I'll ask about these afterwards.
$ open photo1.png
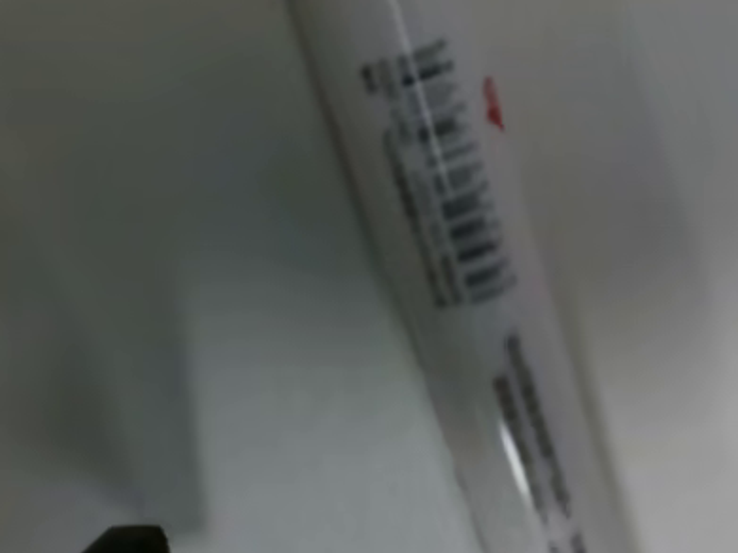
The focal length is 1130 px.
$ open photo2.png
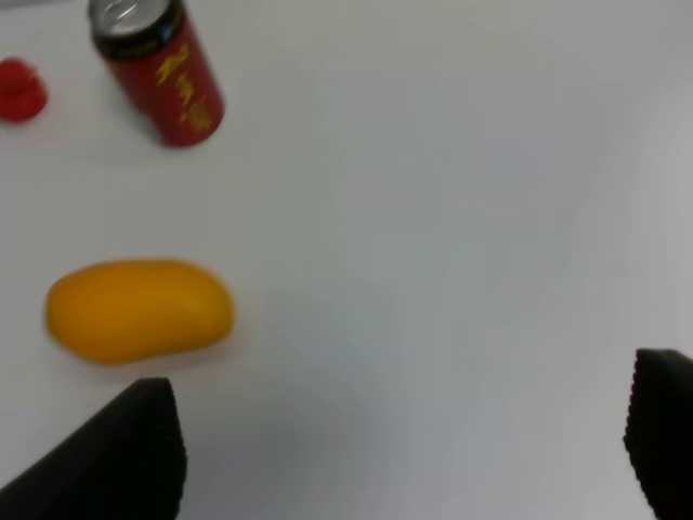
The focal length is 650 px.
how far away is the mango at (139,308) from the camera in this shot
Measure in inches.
14.9 in.
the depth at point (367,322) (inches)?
15.9 in.
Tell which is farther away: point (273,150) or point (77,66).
Point (77,66).
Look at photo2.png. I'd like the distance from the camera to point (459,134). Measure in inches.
18.1 in.
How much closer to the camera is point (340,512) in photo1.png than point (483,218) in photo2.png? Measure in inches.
11.8 in.
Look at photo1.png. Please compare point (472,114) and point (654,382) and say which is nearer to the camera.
Point (472,114).
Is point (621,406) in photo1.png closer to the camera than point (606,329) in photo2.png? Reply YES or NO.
YES.
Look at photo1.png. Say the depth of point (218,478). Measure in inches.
4.9 in.
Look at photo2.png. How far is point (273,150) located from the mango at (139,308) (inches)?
6.4 in.
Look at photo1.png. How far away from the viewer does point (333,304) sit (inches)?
4.8 in.
